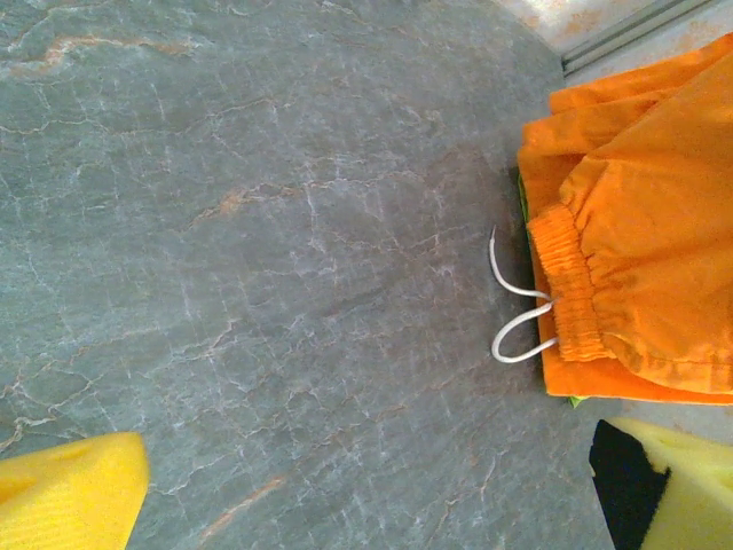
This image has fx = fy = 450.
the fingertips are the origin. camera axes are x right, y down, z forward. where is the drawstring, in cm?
(17.3, 0.4, 36.2)
